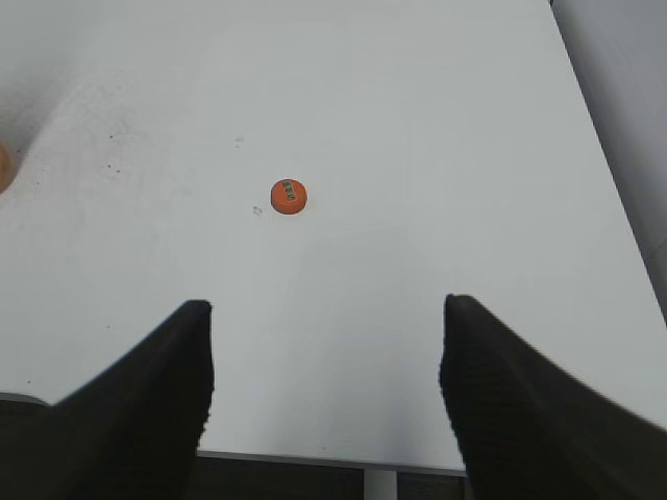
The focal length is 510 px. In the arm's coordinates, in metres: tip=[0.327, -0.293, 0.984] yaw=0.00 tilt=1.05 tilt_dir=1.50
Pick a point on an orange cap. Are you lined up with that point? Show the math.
Orange cap: at (288, 193)
Going straight down, the gripper lands at: (282, 495)
Error right in the picture ~ -0.005 m
Error up in the picture ~ 0.216 m
Picture right, in the arm's axes = (cos(yaw), sin(yaw)) = (cos(0.00), sin(0.00)) = (1.000, 0.000)
Picture up, in the arm's axes = (-sin(yaw), cos(yaw)) = (0.000, 1.000)
Move = error right * picture right + error up * picture up = -0.005 * (1.000, 0.000) + 0.216 * (0.000, 1.000) = (-0.005, 0.216) m
New position = tip + move = (0.327, -0.293) + (-0.005, 0.216) = (0.322, -0.077) m
Length of the move = sqrt((-0.005)**2 + 0.216**2) = 0.216 m
Lined up (within 0.02 m)? 0.216 >= 0.02, so no
